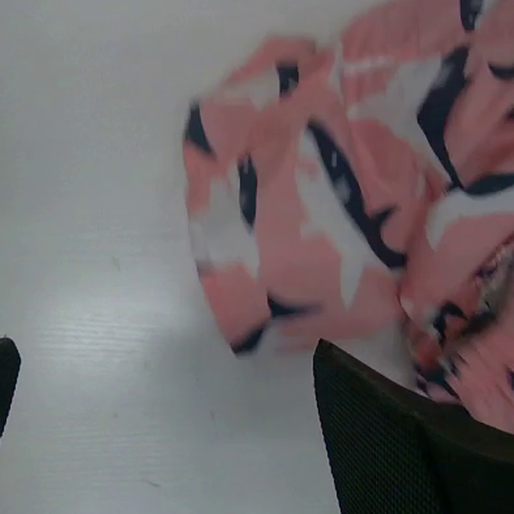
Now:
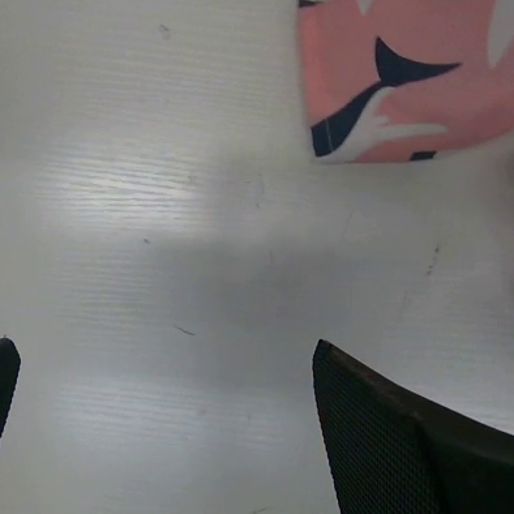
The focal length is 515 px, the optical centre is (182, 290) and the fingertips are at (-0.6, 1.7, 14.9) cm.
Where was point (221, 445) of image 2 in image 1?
out of view
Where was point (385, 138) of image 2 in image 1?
[281, 346]
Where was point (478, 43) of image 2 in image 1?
[333, 290]
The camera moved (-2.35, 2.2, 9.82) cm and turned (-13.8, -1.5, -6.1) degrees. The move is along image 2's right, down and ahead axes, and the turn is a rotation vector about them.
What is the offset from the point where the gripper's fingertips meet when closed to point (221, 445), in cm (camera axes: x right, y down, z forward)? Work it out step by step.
Match in image 1: out of view, so can't triangulate
Depth by eye ≈ 31.9 cm
Right of the camera = (x - centre x) × depth / focal length = (221 - 182) × 31.9 / 515 = 2.4 cm
Down from the camera = (y - centre y) × depth / focal length = (445 - 290) × 31.9 / 515 = 9.6 cm
Offset = (right, down, depth) - fingertips = (2.4, 9.6, 31.9) - (-0.6, 1.7, 14.9) = (3.0, 7.9, 17.0) cm
Between the fingers? no
